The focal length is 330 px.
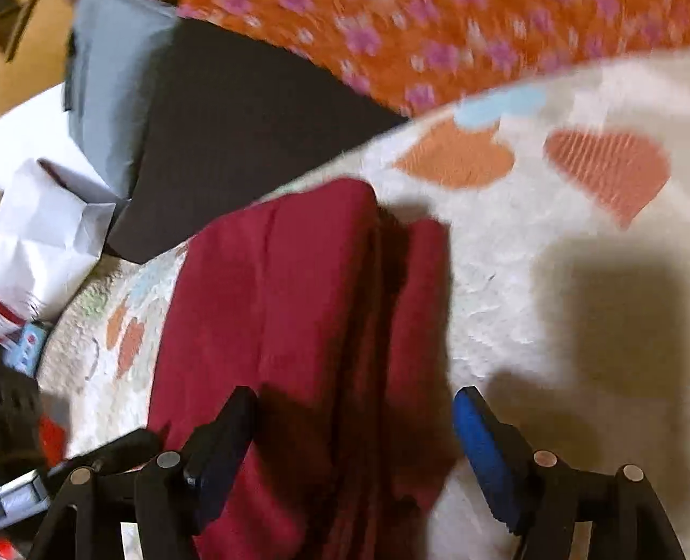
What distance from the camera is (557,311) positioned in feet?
0.450

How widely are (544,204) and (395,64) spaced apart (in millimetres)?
204

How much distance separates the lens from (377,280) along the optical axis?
16.5 centimetres

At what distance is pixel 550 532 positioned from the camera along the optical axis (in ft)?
0.139

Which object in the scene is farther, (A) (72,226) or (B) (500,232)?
(A) (72,226)

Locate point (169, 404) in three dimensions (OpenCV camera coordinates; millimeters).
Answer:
(-119, 82, 189)

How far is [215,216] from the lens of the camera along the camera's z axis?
45.7cm

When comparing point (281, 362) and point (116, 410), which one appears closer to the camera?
point (281, 362)

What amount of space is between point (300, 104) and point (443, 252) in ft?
0.776

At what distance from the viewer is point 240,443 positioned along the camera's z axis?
99mm

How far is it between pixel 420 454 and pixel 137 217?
0.588 m

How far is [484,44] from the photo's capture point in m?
0.232

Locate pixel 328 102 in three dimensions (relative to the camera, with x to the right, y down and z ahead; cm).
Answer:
(-1.7, -18.6, 31.1)

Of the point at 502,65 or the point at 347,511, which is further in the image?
the point at 502,65

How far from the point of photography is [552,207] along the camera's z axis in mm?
165

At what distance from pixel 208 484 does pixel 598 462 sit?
0.147 metres

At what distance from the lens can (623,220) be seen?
134mm
